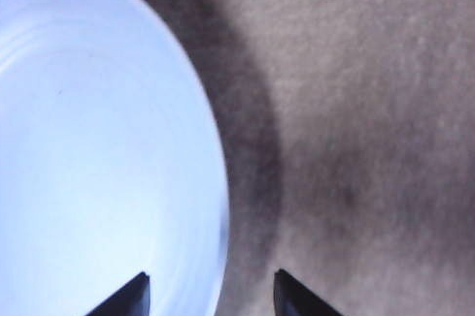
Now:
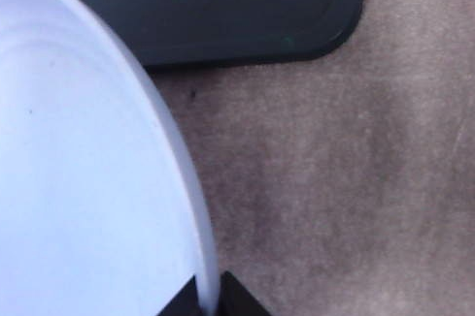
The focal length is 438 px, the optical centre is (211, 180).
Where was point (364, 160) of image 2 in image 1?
[413, 83]
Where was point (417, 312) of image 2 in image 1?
[468, 290]
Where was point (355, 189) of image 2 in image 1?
[396, 124]
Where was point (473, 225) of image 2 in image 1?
out of view
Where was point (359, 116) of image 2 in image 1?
[410, 20]
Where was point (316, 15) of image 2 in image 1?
out of view
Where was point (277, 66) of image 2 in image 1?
out of view
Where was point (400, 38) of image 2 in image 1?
out of view
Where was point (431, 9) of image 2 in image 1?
out of view
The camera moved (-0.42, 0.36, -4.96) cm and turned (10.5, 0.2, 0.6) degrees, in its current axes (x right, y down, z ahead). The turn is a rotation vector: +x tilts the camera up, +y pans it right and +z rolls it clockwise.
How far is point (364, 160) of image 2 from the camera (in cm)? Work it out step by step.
Same point in image 1: (413, 83)
Lens distortion: small
Corrected for the turn = (413, 83) rotated by (-10.5, -0.2, -0.6) degrees = (406, 163)
Shift in x = 406 - 364 = 42 px
Pixels from centre = 406 - 211 = 195 px
Depth = (focal length * move right - pixels from centre * move ahead) / shift = (438 * (-0.42) - 195 * (-4.96)) / 42 = (-183.96 - (-967.2)) / 42 = 783.24 / 42 = 18.6 cm
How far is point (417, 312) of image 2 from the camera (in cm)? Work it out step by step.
Same point in image 1: (468, 290)
Lens distortion: small
Corrected for the turn = (468, 290) rotated by (-10.5, -0.2, -0.6) degrees = (484, 377)
Shift in x = 484 - 417 = 67 px
Pixels from centre = 484 - 211 = 273 px
Depth = (focal length * move right - pixels from centre * move ahead) / shift = (438 * (-0.42) - 273 * (-4.96)) / 67 = (-183.96 - (-1354.08)) / 67 = 1170.12 / 67 = 17.5 cm
